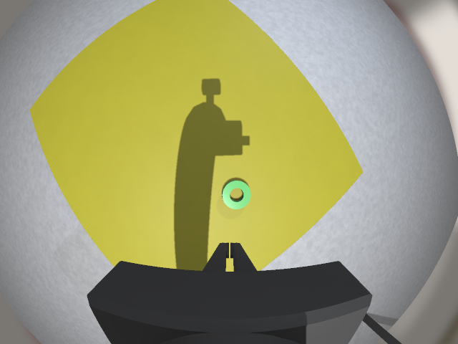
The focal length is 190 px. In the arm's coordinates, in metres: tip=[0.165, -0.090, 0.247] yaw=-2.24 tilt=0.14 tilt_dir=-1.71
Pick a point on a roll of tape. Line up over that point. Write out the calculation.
Roll of tape: at (242, 200)
Spot straight below the gripper: (215, 195)
Gap right in the image ≈ 0.059 m
Gap up in the image ≈ -0.009 m
Image right, in the arm's axes = (cos(yaw), sin(yaw)) = (cos(-2.24), sin(-2.24)) = (-0.620, -0.784)
Image up, in the arm's axes = (-sin(yaw), cos(yaw)) = (0.784, -0.620)
Move = gap right · image right + gap up · image up = 0.059 · (-0.620, -0.784) + (-0.009) · (0.784, -0.620) = (-0.044, -0.041) m
Target = tip + move = (0.165, -0.090) + (-0.044, -0.041) = (0.121, -0.131) m
Length of the move = √((-0.044)² + (-0.041)²) = 0.060 m
Lined up before the move (within 0.02 m)? 0.060 ≥ 0.02, so no
